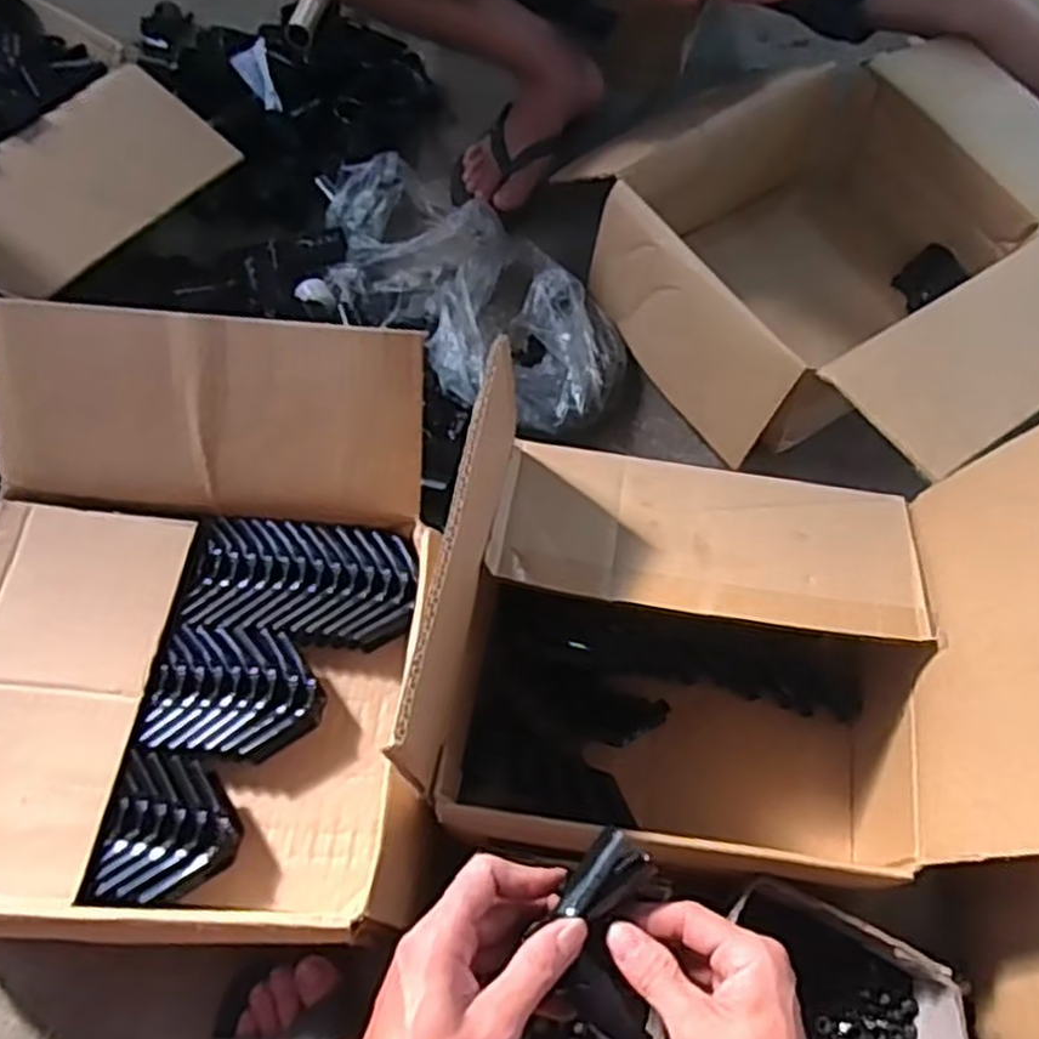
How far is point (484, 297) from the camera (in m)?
0.832
